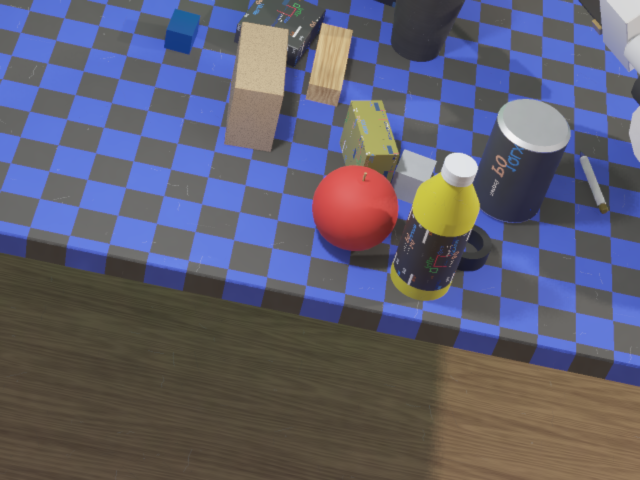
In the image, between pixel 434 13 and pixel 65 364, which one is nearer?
pixel 434 13

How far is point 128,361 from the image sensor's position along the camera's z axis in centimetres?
218.2

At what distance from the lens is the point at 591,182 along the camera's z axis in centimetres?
157.0

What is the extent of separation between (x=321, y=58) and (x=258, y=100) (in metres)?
0.15

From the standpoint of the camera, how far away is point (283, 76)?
1.48 metres

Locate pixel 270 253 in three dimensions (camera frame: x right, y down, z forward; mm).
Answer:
(-47, 13, 1428)

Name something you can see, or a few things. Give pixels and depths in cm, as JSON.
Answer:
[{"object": "cube", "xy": [411, 175], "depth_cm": 148.6}]

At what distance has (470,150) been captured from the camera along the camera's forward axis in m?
1.58

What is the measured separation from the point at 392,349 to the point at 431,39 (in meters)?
0.77

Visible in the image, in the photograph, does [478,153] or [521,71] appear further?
[521,71]

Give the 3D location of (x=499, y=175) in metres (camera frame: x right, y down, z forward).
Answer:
(0.177, -0.064, 1.474)

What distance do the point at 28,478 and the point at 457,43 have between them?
842 mm

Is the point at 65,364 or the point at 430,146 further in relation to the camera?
the point at 65,364

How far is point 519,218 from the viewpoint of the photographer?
1.51 meters

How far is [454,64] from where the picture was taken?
1.67 meters

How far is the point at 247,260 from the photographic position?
4.648 ft

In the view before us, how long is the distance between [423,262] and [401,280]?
41mm

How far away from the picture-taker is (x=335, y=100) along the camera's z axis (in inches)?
62.16
